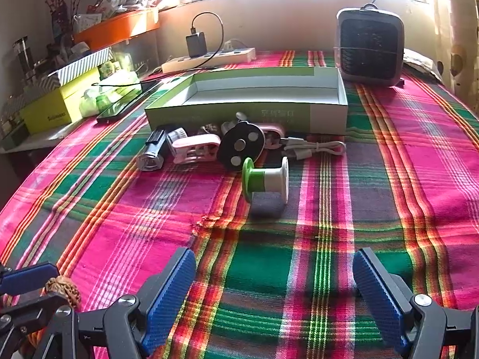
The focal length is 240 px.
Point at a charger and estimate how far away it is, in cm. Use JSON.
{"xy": [196, 44], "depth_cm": 53.7}
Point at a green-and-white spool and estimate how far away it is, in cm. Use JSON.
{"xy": [266, 180], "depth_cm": 16.8}
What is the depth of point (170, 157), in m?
0.24
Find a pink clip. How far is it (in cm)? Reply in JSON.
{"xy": [195, 148], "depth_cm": 22.0}
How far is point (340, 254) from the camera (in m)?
0.14
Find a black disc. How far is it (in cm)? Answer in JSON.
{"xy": [243, 146], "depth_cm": 20.4}
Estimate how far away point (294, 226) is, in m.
0.16
